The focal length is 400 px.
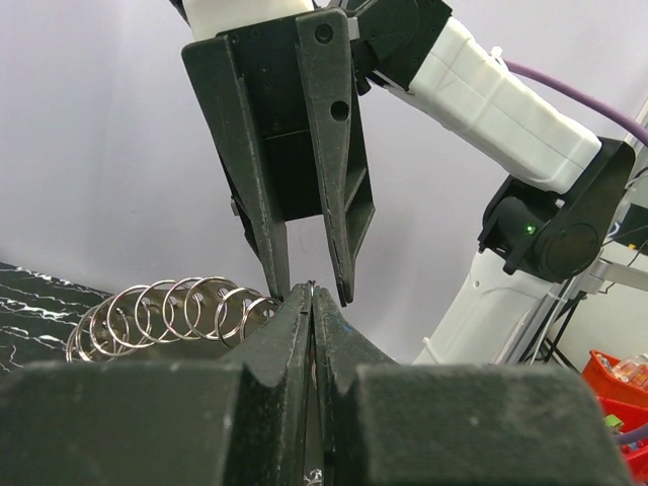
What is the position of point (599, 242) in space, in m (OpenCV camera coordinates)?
(0.257, -0.003, 0.356)

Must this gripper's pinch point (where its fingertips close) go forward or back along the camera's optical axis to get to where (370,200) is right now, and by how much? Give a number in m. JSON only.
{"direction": "forward", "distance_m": 0.070}

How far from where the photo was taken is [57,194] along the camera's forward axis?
0.67 meters

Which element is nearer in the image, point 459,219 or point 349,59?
point 349,59

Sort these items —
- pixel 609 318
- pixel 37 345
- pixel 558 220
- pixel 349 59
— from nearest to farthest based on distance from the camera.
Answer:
1. pixel 349 59
2. pixel 558 220
3. pixel 37 345
4. pixel 609 318

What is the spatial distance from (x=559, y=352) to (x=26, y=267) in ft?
10.02

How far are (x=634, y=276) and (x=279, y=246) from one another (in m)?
0.77

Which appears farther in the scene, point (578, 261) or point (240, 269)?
point (240, 269)

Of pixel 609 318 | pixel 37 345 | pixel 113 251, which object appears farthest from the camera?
pixel 609 318

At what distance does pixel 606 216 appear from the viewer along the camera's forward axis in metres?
0.35

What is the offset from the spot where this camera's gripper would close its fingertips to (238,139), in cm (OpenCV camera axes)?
(-3.2, -6.5, 2.3)

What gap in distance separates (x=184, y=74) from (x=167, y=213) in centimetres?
22.5

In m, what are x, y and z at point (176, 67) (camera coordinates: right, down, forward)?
(-0.210, -0.269, 0.591)

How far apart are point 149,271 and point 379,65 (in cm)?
59.2

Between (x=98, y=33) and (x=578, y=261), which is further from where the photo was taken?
(x=98, y=33)

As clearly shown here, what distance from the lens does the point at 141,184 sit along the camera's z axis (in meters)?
0.66

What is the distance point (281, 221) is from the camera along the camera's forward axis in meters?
0.20

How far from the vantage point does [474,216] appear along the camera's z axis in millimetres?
673

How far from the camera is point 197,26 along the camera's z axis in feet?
0.58

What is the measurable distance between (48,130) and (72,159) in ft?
0.18

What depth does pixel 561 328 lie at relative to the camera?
2575mm

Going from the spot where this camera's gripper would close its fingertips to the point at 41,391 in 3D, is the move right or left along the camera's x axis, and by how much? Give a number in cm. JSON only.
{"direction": "left", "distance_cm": 2.1}

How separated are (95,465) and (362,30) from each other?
10.33 inches

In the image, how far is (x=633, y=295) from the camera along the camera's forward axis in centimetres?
240.6

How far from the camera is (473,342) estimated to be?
41.0 centimetres

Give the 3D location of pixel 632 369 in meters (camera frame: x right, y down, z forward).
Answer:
(1.769, 0.688, 2.194)

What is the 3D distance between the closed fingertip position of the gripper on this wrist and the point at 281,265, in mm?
27
